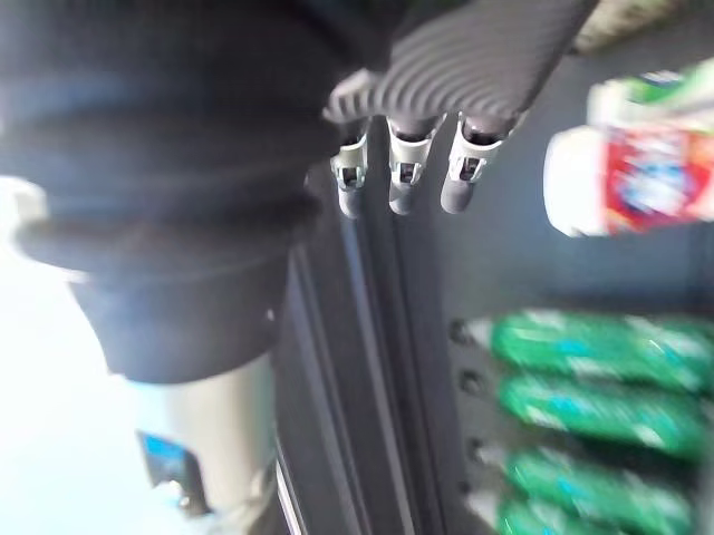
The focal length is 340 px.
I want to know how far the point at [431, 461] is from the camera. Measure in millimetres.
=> ~632 mm
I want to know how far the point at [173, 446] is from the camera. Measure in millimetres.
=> ~71 mm
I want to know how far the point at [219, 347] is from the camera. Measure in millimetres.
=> ~65 mm
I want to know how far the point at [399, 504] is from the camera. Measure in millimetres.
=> ~607 mm
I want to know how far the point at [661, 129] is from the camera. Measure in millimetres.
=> ~207 mm
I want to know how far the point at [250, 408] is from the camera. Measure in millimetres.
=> ~74 mm
